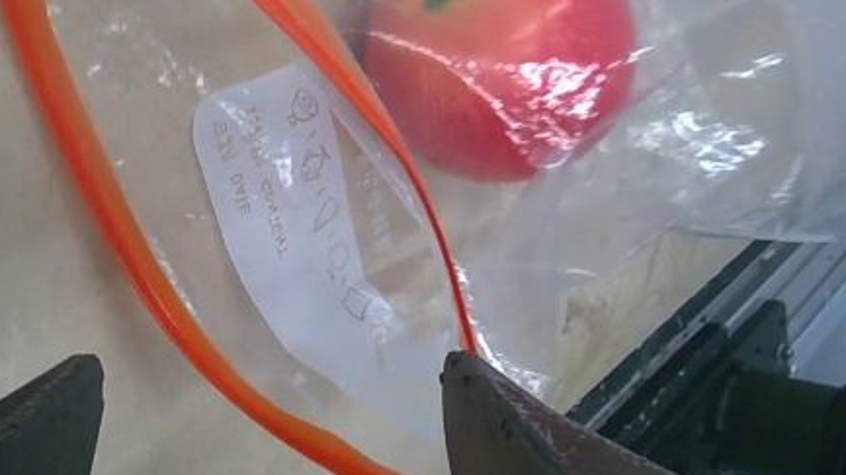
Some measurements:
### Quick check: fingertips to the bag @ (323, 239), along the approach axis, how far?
9 cm

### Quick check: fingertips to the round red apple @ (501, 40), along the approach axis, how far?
10 cm

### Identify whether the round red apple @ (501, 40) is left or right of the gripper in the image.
right

